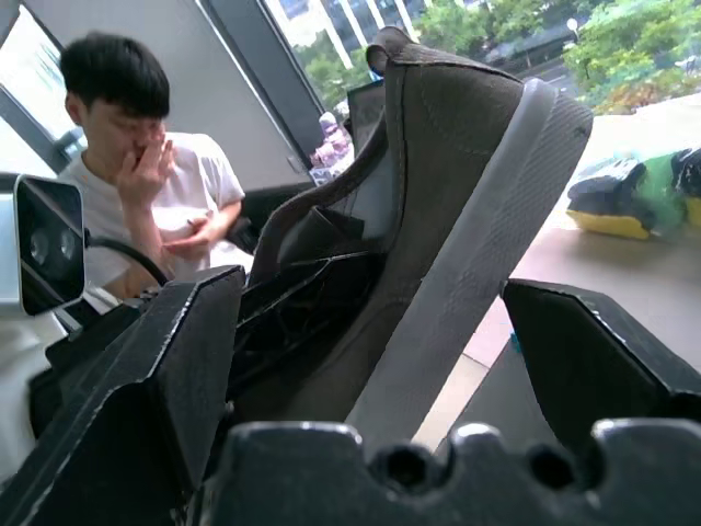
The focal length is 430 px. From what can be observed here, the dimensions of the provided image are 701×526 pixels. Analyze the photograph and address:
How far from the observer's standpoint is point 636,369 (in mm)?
62

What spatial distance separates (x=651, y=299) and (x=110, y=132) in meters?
0.880

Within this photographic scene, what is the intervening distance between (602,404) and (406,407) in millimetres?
50

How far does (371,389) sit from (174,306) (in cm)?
5.8

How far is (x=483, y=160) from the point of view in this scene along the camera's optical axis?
10.7cm

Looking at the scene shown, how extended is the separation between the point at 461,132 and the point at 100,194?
94.7cm

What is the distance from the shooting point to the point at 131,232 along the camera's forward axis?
811 mm

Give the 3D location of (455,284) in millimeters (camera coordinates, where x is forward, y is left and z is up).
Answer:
(102, -26, -5)

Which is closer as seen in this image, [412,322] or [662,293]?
[412,322]

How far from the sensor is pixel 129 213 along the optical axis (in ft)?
2.611

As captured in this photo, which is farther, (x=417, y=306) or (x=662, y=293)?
(x=662, y=293)

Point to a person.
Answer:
[153, 209]

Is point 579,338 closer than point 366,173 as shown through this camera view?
Yes

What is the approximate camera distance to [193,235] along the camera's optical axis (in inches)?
35.81

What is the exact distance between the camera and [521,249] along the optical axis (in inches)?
3.99

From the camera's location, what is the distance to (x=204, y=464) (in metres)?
0.072

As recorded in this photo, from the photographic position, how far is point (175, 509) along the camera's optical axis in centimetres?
7.0

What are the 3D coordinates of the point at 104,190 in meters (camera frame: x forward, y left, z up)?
(0.881, 0.498, 0.152)
